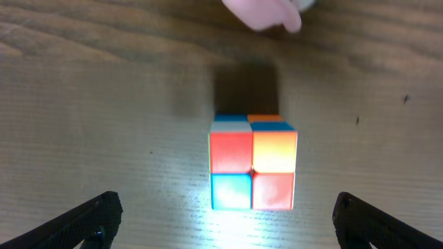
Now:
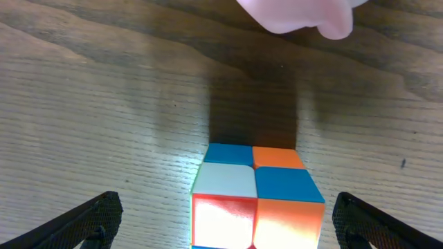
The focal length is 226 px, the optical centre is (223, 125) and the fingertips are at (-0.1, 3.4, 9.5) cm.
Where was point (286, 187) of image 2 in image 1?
[271, 127]
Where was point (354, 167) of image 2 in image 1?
[322, 126]
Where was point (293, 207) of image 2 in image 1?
[276, 135]
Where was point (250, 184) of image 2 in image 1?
[247, 127]
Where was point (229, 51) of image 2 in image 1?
[225, 47]
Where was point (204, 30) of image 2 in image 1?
[207, 33]
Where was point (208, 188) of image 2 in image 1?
[219, 130]
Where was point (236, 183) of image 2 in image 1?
[237, 127]
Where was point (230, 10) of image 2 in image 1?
[226, 19]
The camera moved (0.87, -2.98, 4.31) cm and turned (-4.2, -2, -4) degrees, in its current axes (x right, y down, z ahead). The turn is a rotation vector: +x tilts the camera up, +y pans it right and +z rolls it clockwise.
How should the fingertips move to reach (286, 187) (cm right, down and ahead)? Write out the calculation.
Match in image 1: (271, 127)
Lens distortion: small
Without the rotation = (271, 127) rotated by (4.2, 2, 4) degrees = (280, 114)
Disparity in y = 114 - 187 = -73 px
Pixels from centre = 114 - 125 = -11 px
Depth = (focal length × move down - pixels from centre × move ahead) / disparity = (226 × (-2.98) - (-11) × 4.31) / (-73) = (-673.48 - (-47.41)) / (-73) = -626.07 / (-73) = 8.6 cm
Right of the camera = (x - centre x) × depth / focal length = (286 - 223) × 8.6 / 226 = 2.4 cm
Down from the camera = (y - centre y) × depth / focal length = (187 - 125) × 8.6 / 226 = 2.4 cm
Offset = (right, down, depth) - fingertips = (2.4, 2.4, 8.6) - (-0.1, 3.4, 9.5) = (2.5, -1.0, -0.9) cm
Would closing now pinch that exact spot? maybe
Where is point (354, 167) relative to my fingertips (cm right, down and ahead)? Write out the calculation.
Match in image 1: (322, 126)
Lens distortion: small
Without the rotation = (322, 126) rotated by (4.2, 2, 4) degrees = (332, 117)
Disparity in y = 117 - 167 = -50 px
Pixels from centre = 117 - 125 = -8 px
Depth = (focal length × move down - pixels from centre × move ahead) / disparity = (226 × (-2.98) - (-8) × 4.31) / (-50) = (-673.48 - (-34.48)) / (-50) = -639 / (-50) = 12.8 cm
Right of the camera = (x - centre x) × depth / focal length = (354 - 223) × 12.8 / 226 = 7.4 cm
Down from the camera = (y - centre y) × depth / focal length = (167 - 125) × 12.8 / 226 = 2.4 cm
Offset = (right, down, depth) - fingertips = (7.4, 2.4, 12.8) - (-0.1, 3.4, 9.5) = (7.5, -1.0, 3.3) cm
Would closing now pinch that exact spot? no
